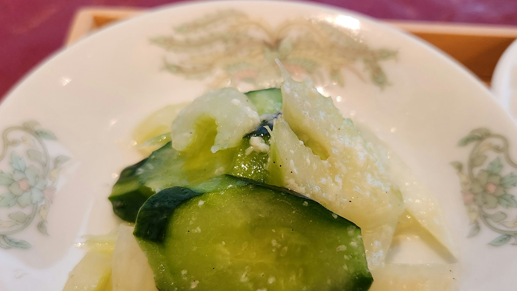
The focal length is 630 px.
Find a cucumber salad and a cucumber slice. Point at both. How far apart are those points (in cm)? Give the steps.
Cucumber salad: at (259, 226), depth ≈ 11.8 cm
Cucumber slice: at (254, 254), depth ≈ 11.8 cm
Offset in the image plane ≈ 0.5 cm
Depth offset = 11.8 - 11.8 = 0.0 cm
Distance = √(offset in the image plane² + depth offset²) = √(0.5² + 0.0²) = 0.5 cm
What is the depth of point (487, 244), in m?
0.14
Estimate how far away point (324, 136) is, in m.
0.14
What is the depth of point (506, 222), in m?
0.14
